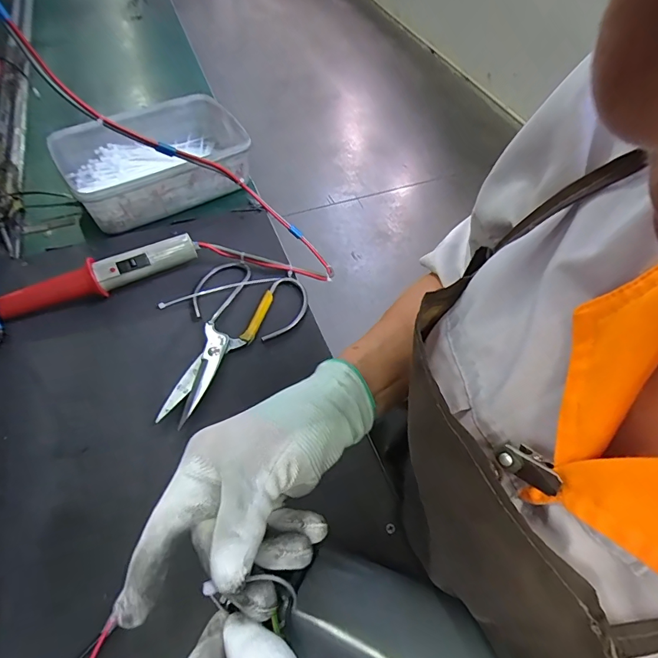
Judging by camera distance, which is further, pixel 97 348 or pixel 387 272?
pixel 387 272

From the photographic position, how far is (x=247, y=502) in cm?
22.1

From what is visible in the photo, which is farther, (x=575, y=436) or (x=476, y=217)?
(x=476, y=217)

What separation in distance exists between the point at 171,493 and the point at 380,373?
15.3cm

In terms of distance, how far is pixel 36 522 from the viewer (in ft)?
1.081

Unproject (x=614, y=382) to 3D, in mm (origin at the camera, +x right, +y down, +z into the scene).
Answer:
(105, 20, 156)

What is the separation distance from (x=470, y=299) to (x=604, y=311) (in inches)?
2.47

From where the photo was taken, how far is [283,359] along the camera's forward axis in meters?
0.440

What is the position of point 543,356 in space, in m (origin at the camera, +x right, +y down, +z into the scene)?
(0.096, 0.012, 0.188)

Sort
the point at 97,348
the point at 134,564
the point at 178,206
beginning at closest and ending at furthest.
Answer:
the point at 134,564, the point at 97,348, the point at 178,206

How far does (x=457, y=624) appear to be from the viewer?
0.252m

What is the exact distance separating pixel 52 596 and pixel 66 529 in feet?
0.150

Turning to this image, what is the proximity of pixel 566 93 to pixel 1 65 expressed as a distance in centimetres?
108.9

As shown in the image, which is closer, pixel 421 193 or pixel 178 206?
pixel 178 206

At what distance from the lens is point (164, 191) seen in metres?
0.513

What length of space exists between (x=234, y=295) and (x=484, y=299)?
31.1 cm

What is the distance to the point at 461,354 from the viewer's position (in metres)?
0.217

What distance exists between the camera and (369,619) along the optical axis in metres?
0.258

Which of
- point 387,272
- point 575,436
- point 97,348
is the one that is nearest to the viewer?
point 575,436

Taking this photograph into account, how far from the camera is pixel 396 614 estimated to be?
26.0cm

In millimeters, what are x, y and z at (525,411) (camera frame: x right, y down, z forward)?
(90, 38, 193)

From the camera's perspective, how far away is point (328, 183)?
1.725 meters

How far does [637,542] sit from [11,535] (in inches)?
15.66
